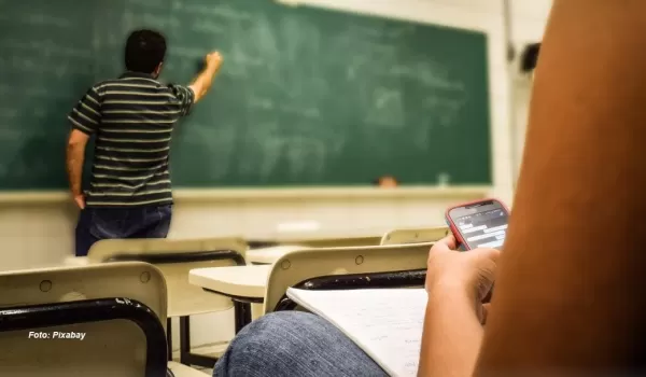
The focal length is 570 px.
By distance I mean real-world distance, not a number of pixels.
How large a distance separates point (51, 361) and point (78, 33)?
2275 mm

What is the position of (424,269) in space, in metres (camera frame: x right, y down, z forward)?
(0.26, 0.21, 1.45)

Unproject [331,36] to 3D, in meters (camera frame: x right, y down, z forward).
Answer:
(0.05, -0.98, 3.69)

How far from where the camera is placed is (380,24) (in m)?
3.91

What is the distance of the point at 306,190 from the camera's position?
355 cm

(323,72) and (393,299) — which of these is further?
(323,72)

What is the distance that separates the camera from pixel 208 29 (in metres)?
3.28

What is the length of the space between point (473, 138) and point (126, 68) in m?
2.53

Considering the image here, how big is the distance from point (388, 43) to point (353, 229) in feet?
4.32

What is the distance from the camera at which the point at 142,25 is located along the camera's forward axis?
310 centimetres

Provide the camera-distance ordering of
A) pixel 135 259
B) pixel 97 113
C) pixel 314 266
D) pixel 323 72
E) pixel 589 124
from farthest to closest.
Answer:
pixel 323 72
pixel 97 113
pixel 135 259
pixel 314 266
pixel 589 124

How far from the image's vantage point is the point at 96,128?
276 centimetres

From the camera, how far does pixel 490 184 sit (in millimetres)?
4332

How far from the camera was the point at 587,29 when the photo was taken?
0.35 meters

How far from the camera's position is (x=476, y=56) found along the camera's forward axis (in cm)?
434

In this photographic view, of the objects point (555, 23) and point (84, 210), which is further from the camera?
point (84, 210)

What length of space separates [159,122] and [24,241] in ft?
2.98

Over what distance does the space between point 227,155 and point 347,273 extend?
203 centimetres

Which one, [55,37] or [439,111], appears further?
[439,111]

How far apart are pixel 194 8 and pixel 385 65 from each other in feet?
4.47

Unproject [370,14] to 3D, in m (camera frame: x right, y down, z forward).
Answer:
(0.32, -1.18, 3.87)

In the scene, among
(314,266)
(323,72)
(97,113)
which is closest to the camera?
(314,266)

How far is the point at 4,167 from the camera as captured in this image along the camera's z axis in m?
2.77
